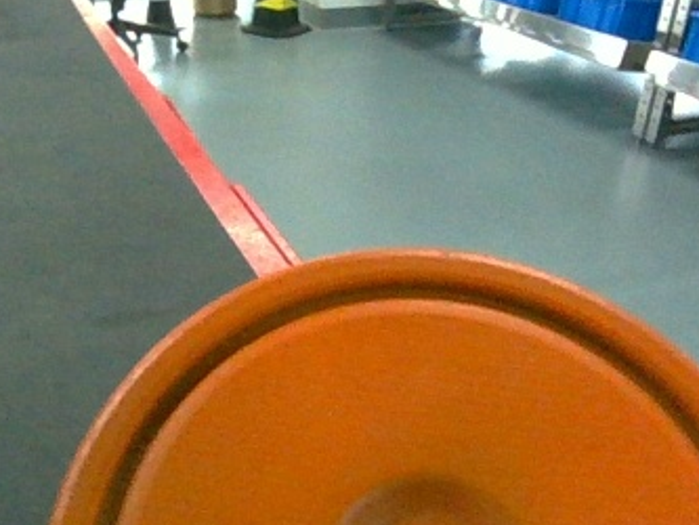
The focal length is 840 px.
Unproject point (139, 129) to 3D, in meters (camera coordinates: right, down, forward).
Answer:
(-0.218, -0.138, 0.865)

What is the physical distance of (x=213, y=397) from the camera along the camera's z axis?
0.240 ft

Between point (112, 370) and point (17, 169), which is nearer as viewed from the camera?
point (112, 370)

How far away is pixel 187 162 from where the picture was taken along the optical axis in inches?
31.11

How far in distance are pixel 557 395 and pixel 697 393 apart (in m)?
0.011

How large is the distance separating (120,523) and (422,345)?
3.1 centimetres

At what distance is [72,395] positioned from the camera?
465mm

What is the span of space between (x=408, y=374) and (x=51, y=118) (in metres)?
0.881

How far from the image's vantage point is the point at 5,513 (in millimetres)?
384

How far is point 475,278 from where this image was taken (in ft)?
0.244

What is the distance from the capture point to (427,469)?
0.243 feet

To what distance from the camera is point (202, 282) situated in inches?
23.32

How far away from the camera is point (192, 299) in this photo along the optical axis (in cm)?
56.9

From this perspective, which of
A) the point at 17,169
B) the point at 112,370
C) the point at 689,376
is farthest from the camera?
the point at 17,169

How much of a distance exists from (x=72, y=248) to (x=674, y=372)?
23.51 inches

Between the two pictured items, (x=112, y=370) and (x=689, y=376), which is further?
(x=112, y=370)

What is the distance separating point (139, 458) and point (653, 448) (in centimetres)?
4.3

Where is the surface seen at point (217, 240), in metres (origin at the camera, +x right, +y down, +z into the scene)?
(-0.103, -0.017, 0.652)

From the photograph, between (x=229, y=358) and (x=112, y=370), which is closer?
(x=229, y=358)

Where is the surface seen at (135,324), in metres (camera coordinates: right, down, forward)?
(-0.139, 0.040, 0.537)

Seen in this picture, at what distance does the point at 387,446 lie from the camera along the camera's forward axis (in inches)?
2.91

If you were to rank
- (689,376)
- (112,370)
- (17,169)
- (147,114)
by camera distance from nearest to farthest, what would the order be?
(689,376)
(112,370)
(17,169)
(147,114)

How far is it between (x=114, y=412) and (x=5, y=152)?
78.7 centimetres
